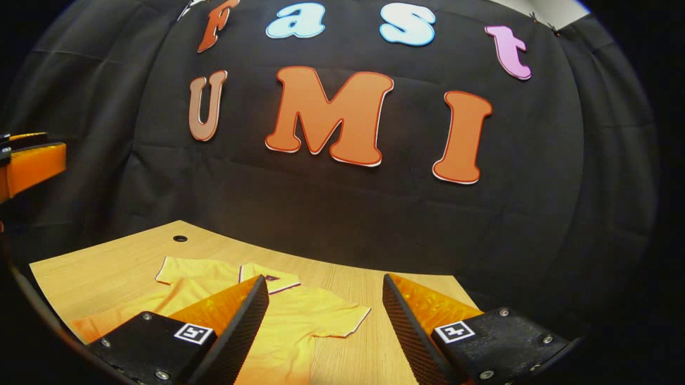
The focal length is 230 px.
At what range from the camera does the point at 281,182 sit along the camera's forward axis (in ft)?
2.263

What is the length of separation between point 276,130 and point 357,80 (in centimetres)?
30.4

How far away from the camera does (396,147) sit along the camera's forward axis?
62.2 cm

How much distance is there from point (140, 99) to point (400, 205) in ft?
3.739

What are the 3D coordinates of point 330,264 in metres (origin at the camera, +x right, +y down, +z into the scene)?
(-0.035, 0.270, 0.709)

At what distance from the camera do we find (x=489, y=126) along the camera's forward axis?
57.2 cm

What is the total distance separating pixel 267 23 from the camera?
573mm

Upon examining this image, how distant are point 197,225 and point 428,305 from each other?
93.1 cm

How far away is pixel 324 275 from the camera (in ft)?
2.060

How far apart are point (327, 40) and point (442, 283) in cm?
97.4

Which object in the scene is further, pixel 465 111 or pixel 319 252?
pixel 319 252

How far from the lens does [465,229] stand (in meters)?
0.658

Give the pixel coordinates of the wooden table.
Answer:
(101, 272)

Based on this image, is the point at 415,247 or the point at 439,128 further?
the point at 415,247

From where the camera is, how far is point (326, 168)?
66.1 cm

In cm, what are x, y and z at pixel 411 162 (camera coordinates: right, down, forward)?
(20.1, -9.5, 62.7)

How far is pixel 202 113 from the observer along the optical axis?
667mm

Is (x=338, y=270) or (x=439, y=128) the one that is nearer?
(x=439, y=128)
